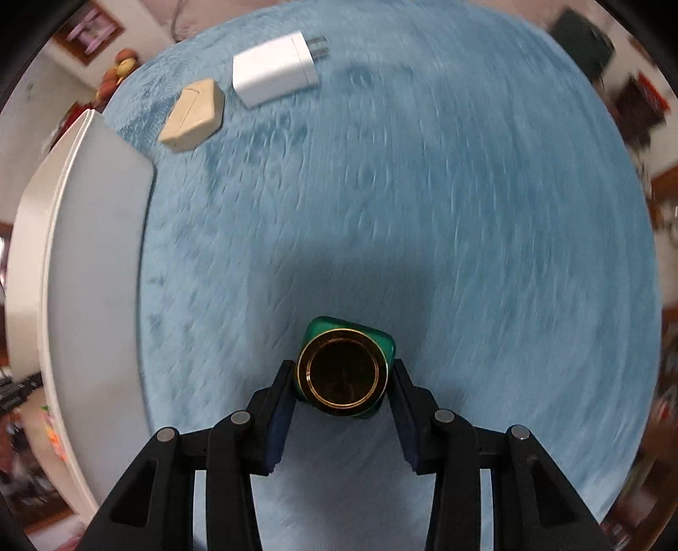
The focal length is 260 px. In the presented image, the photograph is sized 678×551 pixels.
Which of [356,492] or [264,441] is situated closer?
[264,441]

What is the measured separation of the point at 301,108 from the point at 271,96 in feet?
0.083

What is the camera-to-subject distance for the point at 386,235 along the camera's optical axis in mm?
130

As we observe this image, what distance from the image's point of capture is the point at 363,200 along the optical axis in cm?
13.3

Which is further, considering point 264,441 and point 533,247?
point 533,247

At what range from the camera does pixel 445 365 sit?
123mm

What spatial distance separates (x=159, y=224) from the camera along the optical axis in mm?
151

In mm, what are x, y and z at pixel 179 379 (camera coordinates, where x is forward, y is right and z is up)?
(142, -108, -53)

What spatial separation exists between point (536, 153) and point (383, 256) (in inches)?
5.28

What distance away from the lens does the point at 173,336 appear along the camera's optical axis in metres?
0.144

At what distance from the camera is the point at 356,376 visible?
0.096 m

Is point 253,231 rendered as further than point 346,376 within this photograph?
Yes

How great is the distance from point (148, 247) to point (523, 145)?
27.3 cm

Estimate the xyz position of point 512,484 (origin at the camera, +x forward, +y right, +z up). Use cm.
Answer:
(4.4, 4.4, -4.8)

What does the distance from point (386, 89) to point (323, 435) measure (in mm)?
221

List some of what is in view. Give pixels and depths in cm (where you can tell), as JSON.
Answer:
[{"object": "white charger", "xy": [276, 70]}, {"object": "beige block", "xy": [193, 114], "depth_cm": 13.1}, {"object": "gold cap", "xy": [343, 368], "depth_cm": 9.7}]

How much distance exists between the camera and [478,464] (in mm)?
52

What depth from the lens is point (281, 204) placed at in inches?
5.45
